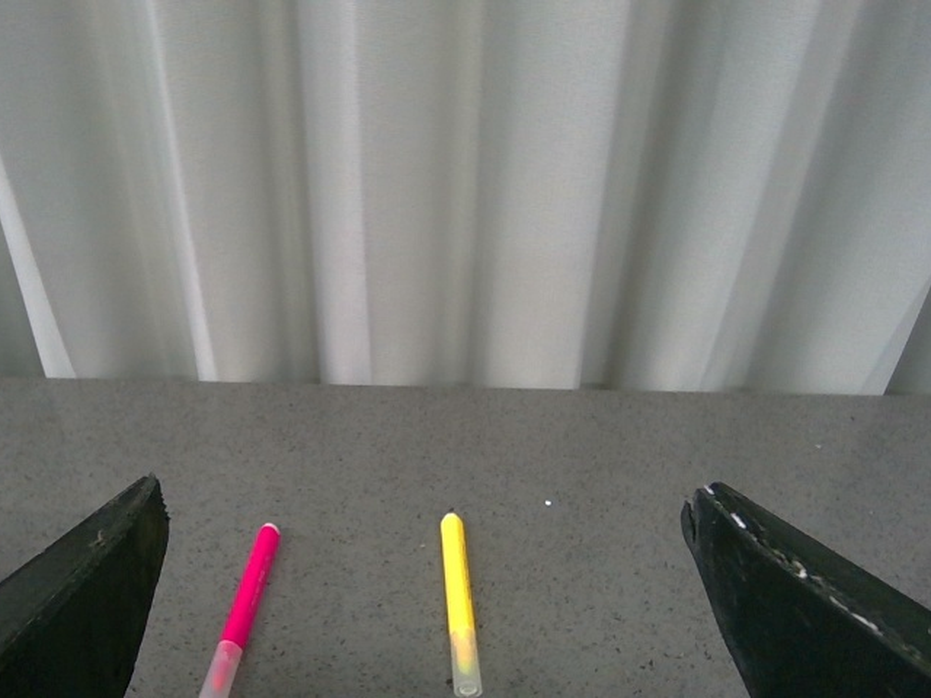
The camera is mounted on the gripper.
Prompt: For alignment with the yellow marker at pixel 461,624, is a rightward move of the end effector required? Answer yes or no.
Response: yes

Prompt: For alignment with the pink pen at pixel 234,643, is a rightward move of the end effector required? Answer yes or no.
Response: no

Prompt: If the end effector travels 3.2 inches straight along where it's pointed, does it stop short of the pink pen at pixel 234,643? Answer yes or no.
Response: yes

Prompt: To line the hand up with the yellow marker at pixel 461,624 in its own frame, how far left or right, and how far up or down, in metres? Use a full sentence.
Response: The in-plane displacement from the gripper axis to the yellow marker at pixel 461,624 amounts to 0.044 metres to the right and 0.252 metres down.

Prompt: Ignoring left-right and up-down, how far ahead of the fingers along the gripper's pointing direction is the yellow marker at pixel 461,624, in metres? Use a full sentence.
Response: Measured along the approach axis, the fingertips are short of the yellow marker at pixel 461,624 by 0.171 metres.

